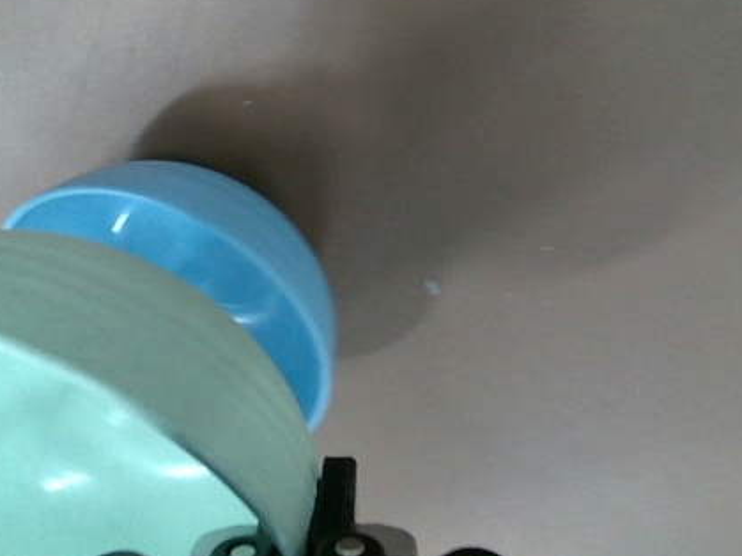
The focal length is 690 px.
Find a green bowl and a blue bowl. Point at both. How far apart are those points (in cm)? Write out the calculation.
Green bowl: at (20, 402), depth ≈ 18.8 cm
Blue bowl: at (247, 278), depth ≈ 26.5 cm
Difference in the image plane ≈ 5.9 cm
Depth difference = 26.5 - 18.8 = 7.7 cm
Distance = √(difference in the image plane² + depth difference²) = √(5.9² + 7.7²) = 9.7 cm
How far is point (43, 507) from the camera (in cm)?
19.0
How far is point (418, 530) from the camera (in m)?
0.38
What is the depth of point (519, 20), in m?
0.20
